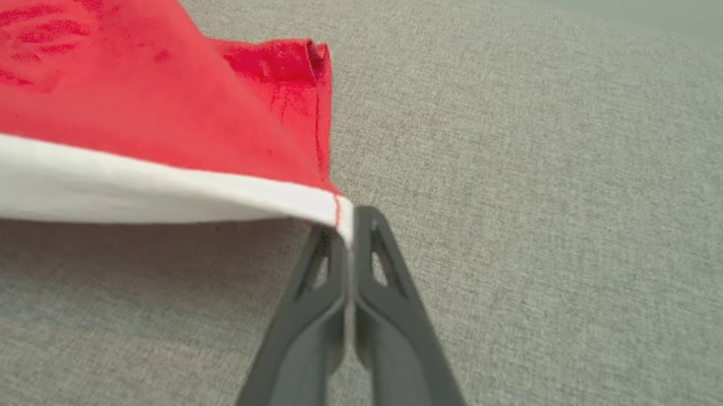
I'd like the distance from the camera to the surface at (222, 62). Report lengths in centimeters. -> 18.0 cm
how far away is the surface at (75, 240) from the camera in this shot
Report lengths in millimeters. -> 152 mm
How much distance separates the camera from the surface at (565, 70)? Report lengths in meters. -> 0.247 m
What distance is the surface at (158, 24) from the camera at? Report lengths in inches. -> 7.5 in
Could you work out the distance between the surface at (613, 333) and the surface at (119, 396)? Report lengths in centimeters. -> 14.1 cm
